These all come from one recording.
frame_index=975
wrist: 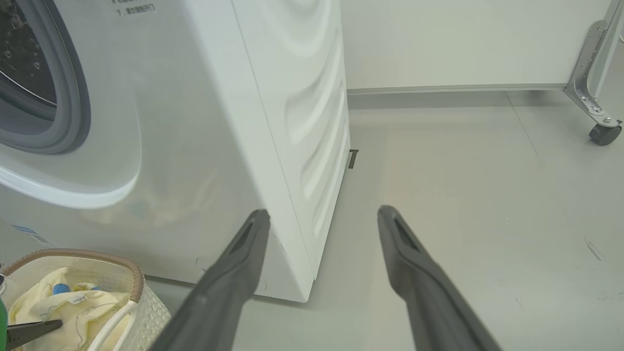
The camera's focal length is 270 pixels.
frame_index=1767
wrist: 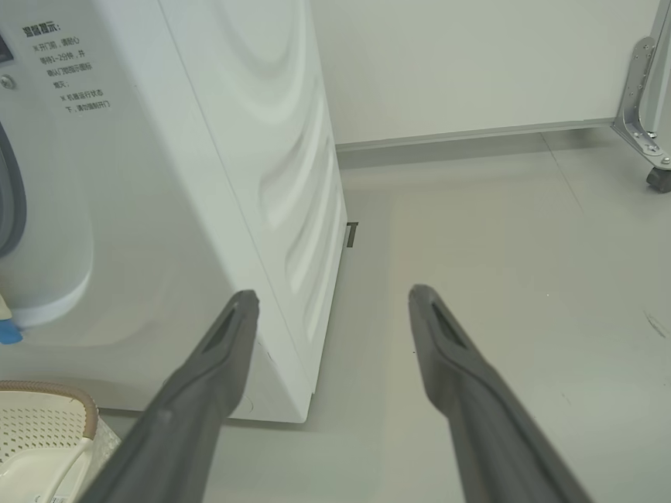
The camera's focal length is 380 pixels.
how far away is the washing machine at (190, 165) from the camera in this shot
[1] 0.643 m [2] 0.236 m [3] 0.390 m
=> [2]
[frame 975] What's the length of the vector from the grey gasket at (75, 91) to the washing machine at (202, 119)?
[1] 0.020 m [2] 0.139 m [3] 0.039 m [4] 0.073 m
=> [2]
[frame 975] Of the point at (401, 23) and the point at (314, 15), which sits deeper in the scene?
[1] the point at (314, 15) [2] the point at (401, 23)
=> [2]
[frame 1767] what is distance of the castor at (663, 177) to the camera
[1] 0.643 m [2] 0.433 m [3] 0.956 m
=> [1]
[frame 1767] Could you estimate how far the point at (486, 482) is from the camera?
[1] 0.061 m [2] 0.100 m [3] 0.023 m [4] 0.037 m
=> [1]
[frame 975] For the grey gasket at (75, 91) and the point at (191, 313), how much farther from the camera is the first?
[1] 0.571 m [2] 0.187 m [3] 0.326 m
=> [2]
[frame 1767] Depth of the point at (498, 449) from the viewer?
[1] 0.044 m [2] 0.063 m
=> [2]
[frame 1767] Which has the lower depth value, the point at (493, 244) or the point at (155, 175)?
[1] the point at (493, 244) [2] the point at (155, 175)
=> [2]
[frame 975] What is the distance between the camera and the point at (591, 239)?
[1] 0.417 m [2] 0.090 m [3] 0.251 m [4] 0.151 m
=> [1]
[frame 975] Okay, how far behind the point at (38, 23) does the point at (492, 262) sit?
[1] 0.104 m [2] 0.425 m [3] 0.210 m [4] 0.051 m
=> [3]
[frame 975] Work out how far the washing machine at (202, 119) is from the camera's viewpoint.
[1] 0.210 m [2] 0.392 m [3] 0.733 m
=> [1]
